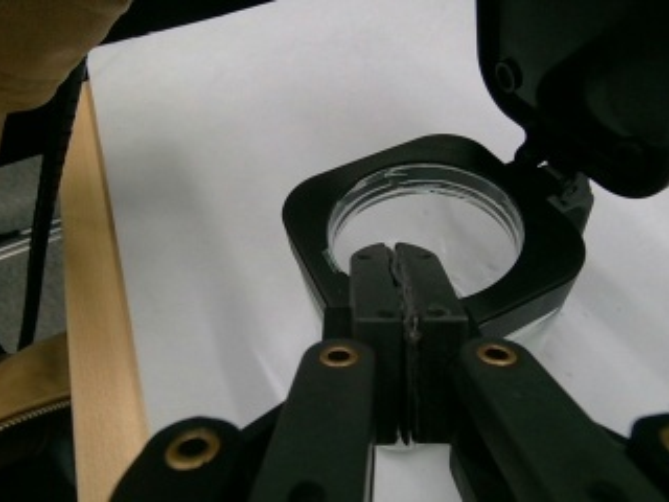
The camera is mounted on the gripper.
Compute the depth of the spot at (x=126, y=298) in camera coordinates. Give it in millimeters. 233 millimeters
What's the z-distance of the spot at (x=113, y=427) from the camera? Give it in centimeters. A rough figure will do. 21 centimeters
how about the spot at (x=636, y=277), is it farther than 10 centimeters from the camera yes
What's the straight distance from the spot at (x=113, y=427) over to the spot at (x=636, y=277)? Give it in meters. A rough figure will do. 0.25 meters
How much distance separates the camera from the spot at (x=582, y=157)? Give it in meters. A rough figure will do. 0.13 meters
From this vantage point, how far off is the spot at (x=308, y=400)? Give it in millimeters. 59 millimeters
